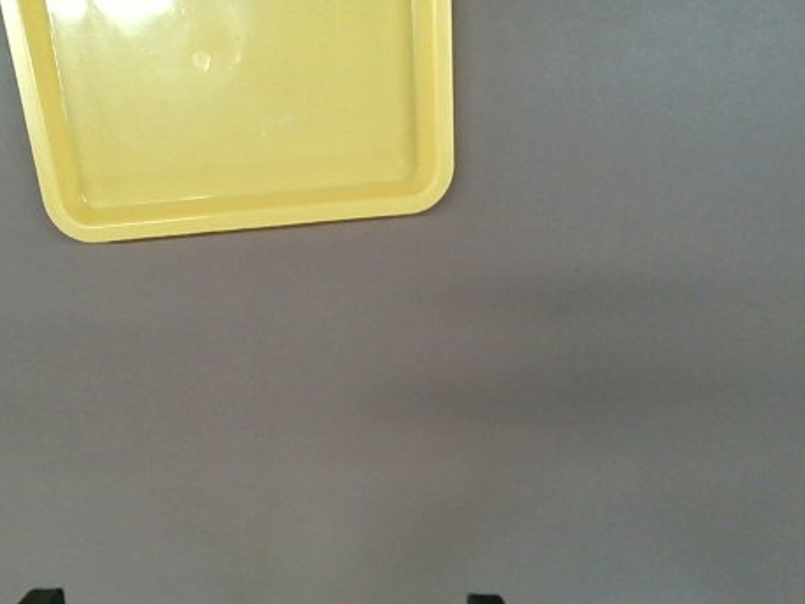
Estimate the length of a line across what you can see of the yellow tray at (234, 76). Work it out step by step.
True size ~ 33.8 cm
Edge pixels: (19, 89), (451, 81)
Apparent size = sqrt((451 - 19)**2 + (89 - 81)**2) = 432 px
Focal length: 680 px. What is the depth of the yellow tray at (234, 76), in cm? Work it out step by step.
Distance = focal length * true size / apparent size = 680 * 33.8 / 432 = 53.2 cm
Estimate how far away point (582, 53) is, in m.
0.545
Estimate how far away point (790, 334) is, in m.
0.630
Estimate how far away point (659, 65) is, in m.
0.549
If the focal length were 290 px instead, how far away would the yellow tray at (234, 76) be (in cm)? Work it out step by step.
Distance = focal length * true size / apparent size = 290 * 33.8 / 432 = 22.7 cm
